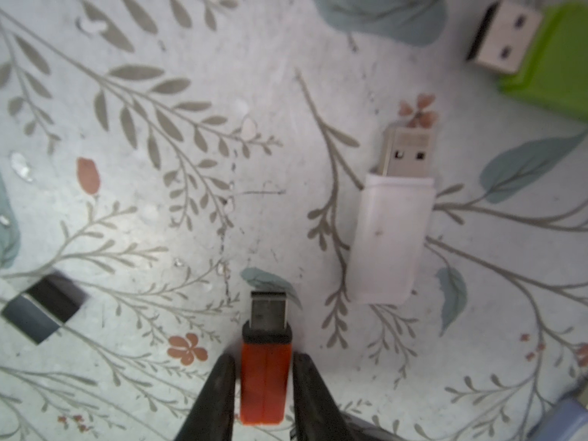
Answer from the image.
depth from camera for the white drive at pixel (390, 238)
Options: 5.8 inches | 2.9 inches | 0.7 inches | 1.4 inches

2.9 inches

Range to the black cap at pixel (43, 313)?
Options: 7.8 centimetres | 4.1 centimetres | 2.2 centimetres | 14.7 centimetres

7.8 centimetres

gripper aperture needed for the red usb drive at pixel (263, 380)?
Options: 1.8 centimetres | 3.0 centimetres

1.8 centimetres

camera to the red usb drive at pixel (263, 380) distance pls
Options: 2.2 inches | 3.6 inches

3.6 inches

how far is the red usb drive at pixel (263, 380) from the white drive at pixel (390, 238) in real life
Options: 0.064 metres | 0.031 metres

0.064 metres

